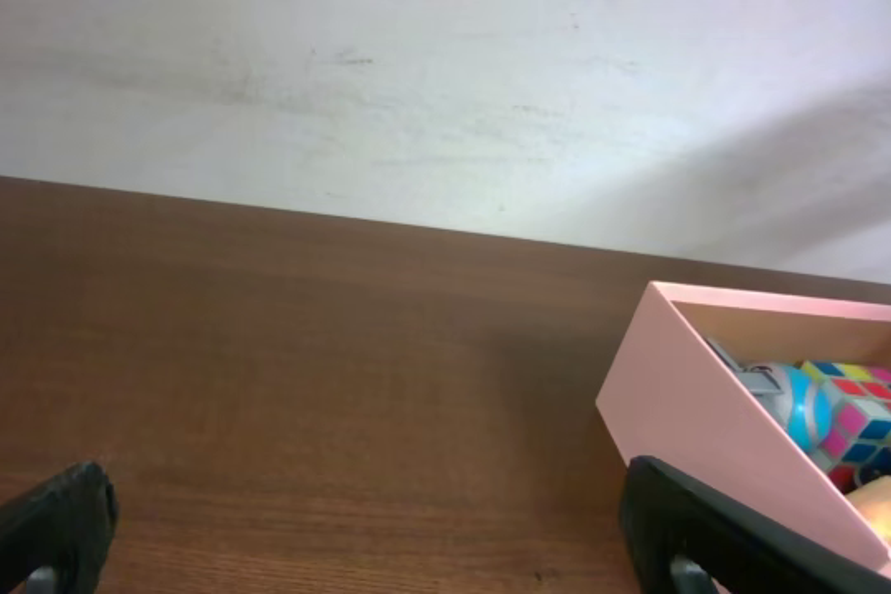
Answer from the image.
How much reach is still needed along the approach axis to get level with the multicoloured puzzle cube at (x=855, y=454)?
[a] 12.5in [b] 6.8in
b
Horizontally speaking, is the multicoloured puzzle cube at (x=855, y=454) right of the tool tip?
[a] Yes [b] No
a
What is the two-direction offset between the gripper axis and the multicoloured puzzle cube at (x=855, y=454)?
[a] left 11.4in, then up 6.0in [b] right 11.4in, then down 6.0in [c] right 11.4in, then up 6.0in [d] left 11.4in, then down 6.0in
b
